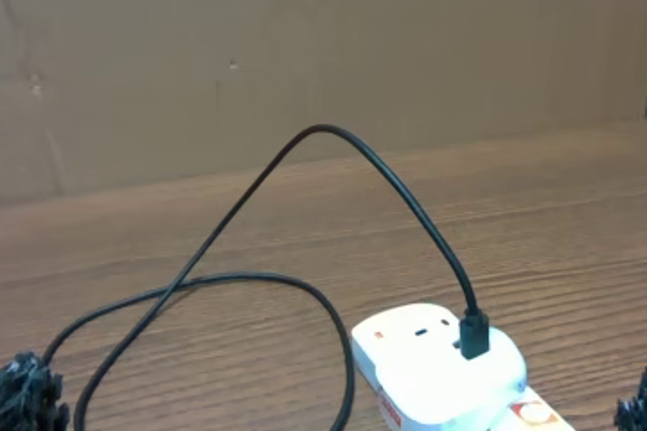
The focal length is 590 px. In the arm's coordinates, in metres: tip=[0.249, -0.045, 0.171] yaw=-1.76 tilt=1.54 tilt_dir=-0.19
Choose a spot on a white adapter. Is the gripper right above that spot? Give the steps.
White adapter: at (444, 394)
Where the gripper would land: below the picture
Error right in the picture ≈ 0.031 m
Error up in the picture ≈ 0.123 m
Picture right, in the arm's axes = (cos(yaw), sin(yaw)) = (cos(-1.76), sin(-1.76)) = (-0.188, -0.982)
Picture up, in the arm's axes = (-sin(yaw), cos(yaw)) = (0.982, -0.188)
Move = error right × picture right + error up × picture up = 0.031 × (-0.188, -0.982) + 0.123 × (0.982, -0.188) = (0.115, -0.054) m
Goal = tip + move = (0.249, -0.045) + (0.115, -0.054) = (0.364, -0.099) m
Distance to move = √(0.115² + (-0.054)²) = 0.127 m
Lined up (within 0.02 m)? 0.127 ≥ 0.02, so no
